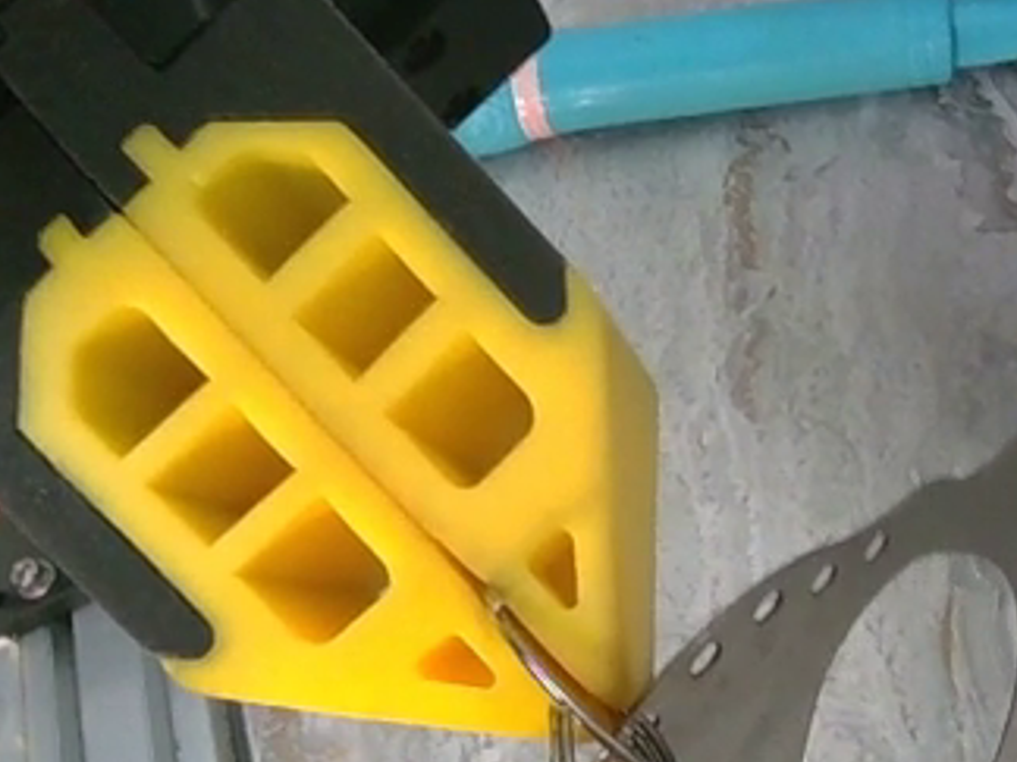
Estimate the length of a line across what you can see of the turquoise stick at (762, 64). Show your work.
Actual size ≈ 3.3 cm
Opposite edges: (753, 5), (769, 107)
Size in pixels = √((769 - 753)² + (107 - 5)²) = 103 px
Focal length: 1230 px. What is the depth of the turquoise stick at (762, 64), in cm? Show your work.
Depth = focal length · actual size / size in pixels = 1230 · 3.3 / 103 = 39.4 cm
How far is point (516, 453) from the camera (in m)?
0.106
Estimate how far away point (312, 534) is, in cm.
10.9
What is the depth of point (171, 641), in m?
0.106
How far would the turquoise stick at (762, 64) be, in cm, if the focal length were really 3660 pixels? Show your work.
Depth = focal length · actual size / size in pixels = 3660 · 3.3 / 103 = 117.3 cm
